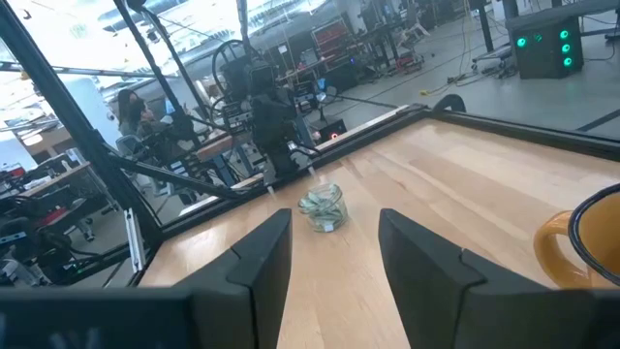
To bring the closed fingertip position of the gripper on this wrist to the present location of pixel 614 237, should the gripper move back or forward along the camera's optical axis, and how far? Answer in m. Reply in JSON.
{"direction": "forward", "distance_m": 0.066}

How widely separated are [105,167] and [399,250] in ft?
2.42

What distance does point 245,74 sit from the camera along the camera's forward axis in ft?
1.89

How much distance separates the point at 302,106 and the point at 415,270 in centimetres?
56.4

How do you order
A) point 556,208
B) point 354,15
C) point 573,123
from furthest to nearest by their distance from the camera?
point 354,15 → point 573,123 → point 556,208

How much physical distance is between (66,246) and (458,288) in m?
0.89

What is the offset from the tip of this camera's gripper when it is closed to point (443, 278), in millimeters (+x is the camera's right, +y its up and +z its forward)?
(18, -4, -44)

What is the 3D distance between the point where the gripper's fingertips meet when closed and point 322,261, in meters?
0.31

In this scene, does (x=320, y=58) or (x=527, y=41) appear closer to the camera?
(x=527, y=41)

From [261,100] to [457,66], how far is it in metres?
4.12

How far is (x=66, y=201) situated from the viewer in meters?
0.83

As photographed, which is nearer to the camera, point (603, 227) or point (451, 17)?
point (603, 227)

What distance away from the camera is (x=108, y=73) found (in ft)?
12.18

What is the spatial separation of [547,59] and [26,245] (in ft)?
12.09

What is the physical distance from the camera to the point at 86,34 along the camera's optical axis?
3645mm

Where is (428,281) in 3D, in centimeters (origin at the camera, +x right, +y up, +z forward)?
(2.8, -2.5, 7.2)

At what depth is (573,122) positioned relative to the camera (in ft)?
6.58

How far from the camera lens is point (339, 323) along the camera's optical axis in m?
0.30

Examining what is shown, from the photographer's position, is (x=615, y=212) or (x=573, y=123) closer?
(x=615, y=212)

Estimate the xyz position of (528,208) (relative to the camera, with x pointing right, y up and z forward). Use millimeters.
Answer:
(238, -40, 334)

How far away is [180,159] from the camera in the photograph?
1.99 metres

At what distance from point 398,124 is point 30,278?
914mm

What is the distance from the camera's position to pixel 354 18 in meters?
4.50

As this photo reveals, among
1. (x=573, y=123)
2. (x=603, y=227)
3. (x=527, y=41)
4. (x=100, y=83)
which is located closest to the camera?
(x=603, y=227)

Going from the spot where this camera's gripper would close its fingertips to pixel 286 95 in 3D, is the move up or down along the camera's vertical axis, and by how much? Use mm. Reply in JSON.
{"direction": "up", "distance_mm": 159}

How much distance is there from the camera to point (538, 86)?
2.78 m

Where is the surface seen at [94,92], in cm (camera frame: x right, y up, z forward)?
(-256.8, 95.4, 368.8)
